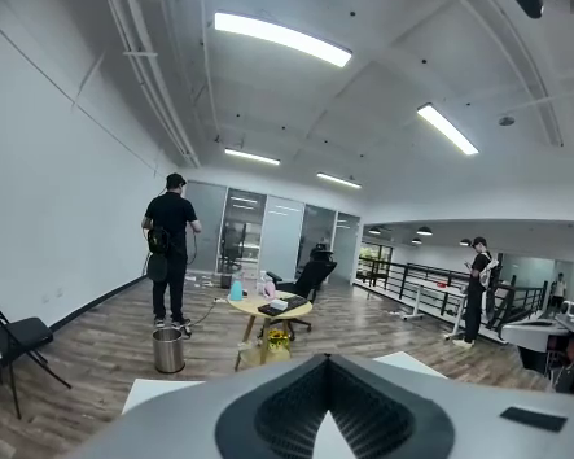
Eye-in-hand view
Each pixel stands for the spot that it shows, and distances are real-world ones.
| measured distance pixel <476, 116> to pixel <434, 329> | 12.5 feet |
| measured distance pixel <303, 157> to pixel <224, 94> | 9.3 feet |
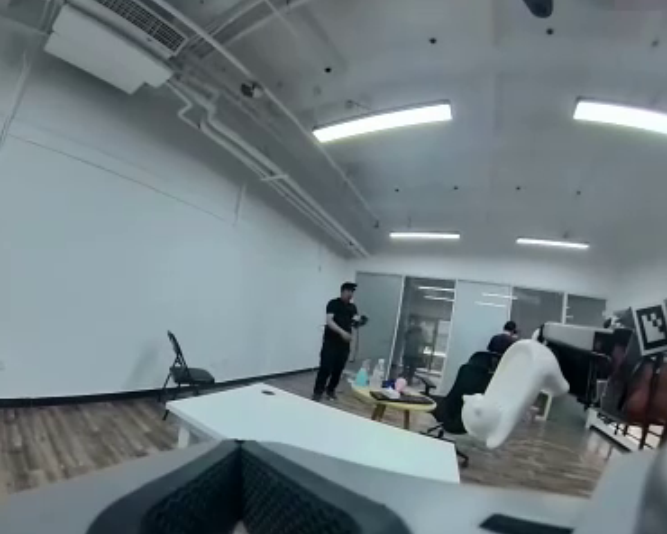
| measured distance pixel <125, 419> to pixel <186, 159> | 9.0 feet |
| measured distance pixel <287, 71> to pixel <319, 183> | 7.6 feet |
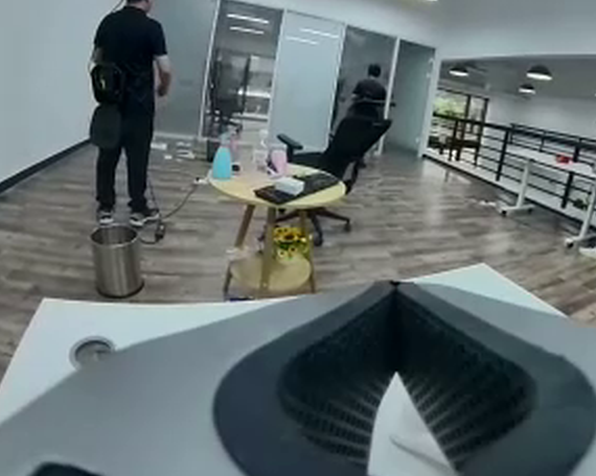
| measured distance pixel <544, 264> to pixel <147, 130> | 10.6 feet |
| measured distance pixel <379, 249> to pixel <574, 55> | 11.2 feet |
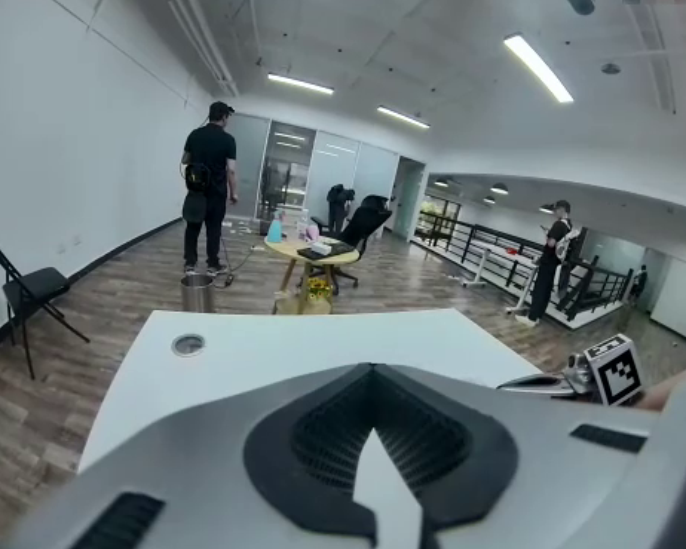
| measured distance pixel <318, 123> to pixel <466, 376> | 18.5 feet |
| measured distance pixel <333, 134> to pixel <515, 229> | 15.9 feet |
